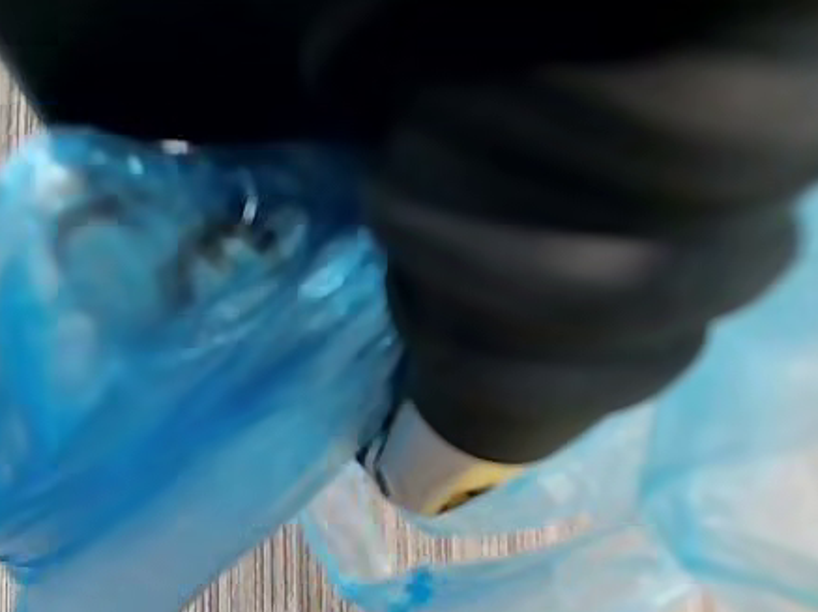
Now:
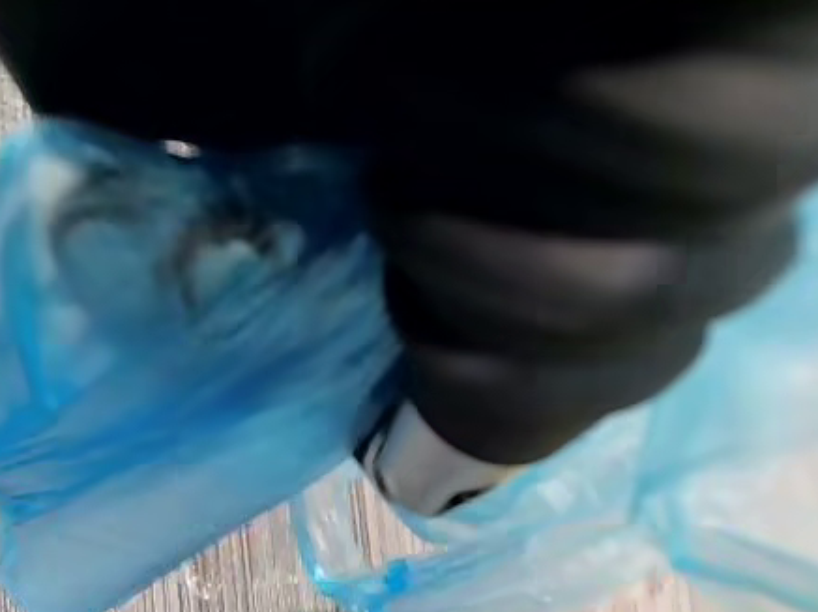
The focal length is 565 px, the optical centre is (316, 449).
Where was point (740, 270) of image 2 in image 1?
on the gripper
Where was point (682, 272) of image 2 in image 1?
on the gripper
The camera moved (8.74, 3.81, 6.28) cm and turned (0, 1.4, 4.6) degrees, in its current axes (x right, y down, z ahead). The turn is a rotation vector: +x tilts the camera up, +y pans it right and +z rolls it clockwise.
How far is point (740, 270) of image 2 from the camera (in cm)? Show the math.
Match in image 1: it moves with the camera, so can't triangulate
Depth ≈ 6.5 cm
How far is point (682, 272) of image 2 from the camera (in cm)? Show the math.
Match in image 1: it moves with the camera, so can't triangulate
Depth ≈ 6.0 cm
